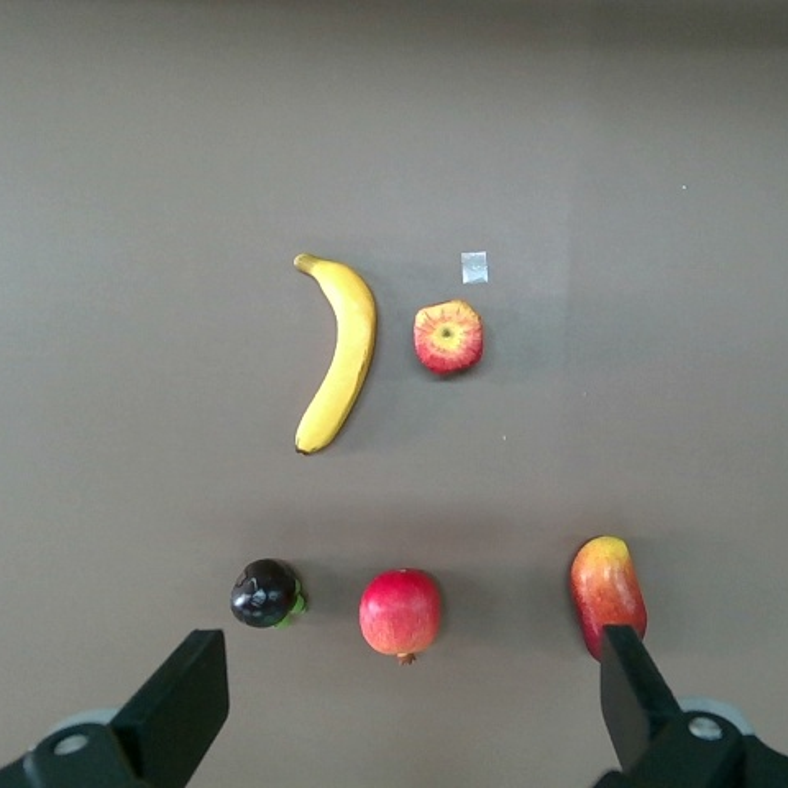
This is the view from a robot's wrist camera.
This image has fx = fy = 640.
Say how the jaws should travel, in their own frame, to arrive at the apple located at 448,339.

right by 0.1 in; up by 3.2 in; forward by 16.0 in

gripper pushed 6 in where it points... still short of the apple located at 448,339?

yes

